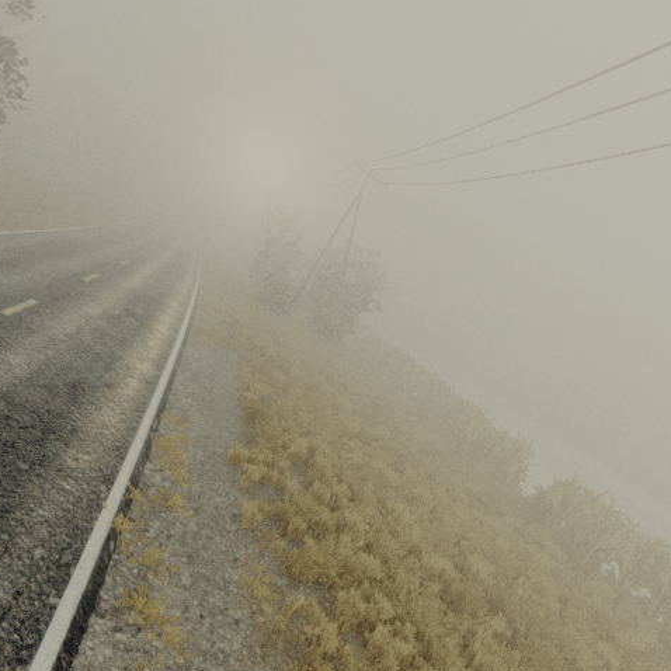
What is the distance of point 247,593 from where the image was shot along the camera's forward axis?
599 cm

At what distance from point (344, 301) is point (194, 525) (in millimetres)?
24091

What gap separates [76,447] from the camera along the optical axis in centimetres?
640

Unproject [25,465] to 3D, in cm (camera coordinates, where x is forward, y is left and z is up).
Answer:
(551, 397, -166)

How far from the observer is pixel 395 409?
20.0 meters

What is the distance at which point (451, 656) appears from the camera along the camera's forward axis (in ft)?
20.8

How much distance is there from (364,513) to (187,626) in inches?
198

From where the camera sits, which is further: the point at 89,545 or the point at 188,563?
the point at 188,563

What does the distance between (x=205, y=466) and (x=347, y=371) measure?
16.6 metres

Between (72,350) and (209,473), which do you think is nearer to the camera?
(209,473)

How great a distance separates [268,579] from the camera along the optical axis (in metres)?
6.46

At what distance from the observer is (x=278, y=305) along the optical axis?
2946 cm

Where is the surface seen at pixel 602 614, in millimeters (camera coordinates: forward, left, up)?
(10627, -5614, -5890)

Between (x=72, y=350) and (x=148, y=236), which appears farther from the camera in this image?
(x=148, y=236)

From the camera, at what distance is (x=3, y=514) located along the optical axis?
4708 millimetres

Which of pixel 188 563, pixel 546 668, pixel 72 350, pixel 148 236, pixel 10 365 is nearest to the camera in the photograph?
pixel 188 563

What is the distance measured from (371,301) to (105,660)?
27.0 metres

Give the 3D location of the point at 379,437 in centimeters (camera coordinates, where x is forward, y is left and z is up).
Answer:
(1562, -140, -338)

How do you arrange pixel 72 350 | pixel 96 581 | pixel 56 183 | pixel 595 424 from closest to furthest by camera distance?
1. pixel 96 581
2. pixel 72 350
3. pixel 56 183
4. pixel 595 424
